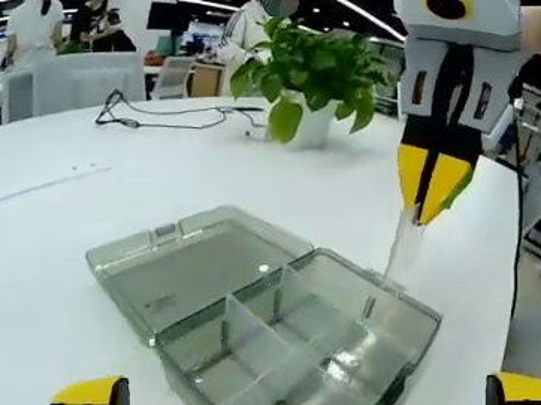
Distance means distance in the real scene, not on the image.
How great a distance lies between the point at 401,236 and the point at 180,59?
2.888 meters

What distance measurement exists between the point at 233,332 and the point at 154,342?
0.057 m

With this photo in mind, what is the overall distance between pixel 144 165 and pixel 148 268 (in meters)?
0.305

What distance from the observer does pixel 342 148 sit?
0.788m

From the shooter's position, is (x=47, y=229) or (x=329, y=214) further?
(x=329, y=214)

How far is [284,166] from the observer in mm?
572

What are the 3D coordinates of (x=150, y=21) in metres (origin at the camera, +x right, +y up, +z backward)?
(-1.447, 2.149, -3.088)

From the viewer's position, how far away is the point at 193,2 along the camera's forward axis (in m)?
4.699

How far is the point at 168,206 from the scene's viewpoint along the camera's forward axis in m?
0.375

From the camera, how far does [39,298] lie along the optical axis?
0.676 ft

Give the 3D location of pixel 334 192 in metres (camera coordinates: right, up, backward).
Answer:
(0.102, 0.018, -0.503)

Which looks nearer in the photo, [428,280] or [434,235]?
[428,280]

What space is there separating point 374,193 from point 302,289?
1.182 feet

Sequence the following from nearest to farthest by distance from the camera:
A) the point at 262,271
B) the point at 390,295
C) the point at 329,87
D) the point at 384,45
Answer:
1. the point at 390,295
2. the point at 262,271
3. the point at 329,87
4. the point at 384,45

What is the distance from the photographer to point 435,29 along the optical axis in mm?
156

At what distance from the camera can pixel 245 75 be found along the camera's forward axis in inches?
24.76

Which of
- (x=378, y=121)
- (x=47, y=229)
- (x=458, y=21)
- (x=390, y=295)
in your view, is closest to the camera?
(x=458, y=21)

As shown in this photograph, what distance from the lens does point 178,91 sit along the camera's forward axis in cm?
282.0

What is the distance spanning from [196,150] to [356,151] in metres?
0.413

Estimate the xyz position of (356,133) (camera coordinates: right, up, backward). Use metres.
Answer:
(0.287, 0.240, -1.034)

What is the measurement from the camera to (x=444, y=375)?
19.5 centimetres

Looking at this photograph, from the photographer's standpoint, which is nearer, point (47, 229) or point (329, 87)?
point (47, 229)

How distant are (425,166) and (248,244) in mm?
167
